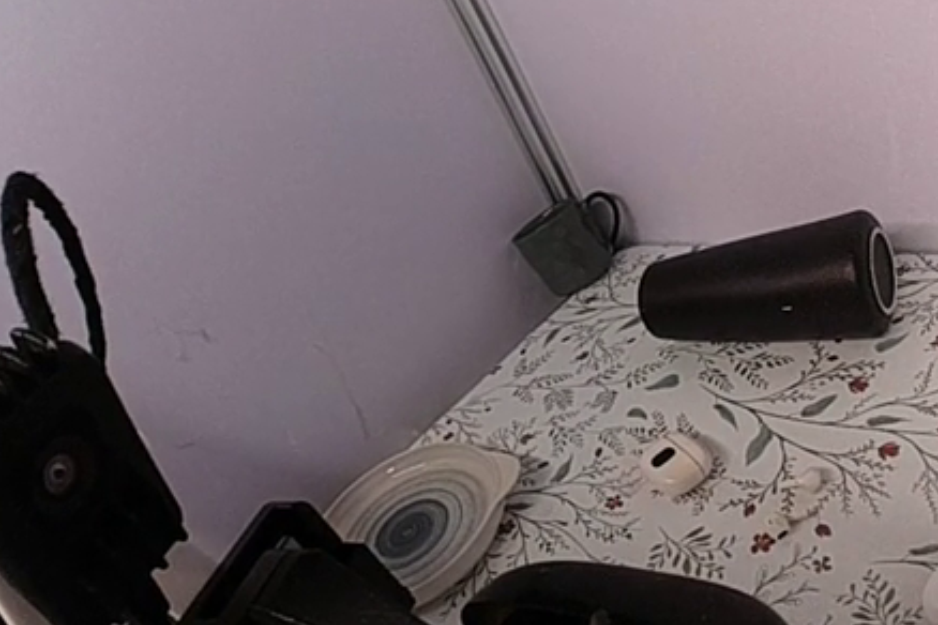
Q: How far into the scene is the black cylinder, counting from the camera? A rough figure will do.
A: 51 cm
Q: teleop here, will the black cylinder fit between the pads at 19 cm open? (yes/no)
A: yes
